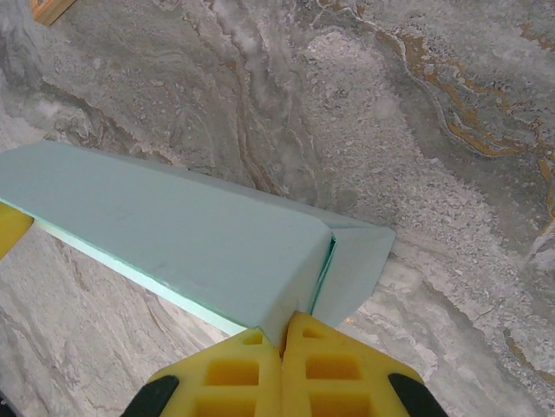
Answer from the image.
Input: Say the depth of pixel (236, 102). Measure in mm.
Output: 234 mm
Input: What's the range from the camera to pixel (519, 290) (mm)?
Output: 159 mm
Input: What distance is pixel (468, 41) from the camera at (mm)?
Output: 170 mm
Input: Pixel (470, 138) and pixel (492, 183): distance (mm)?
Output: 25 mm
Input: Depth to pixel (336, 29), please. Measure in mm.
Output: 202 mm
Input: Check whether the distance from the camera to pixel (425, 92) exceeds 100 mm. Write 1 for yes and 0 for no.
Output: 1
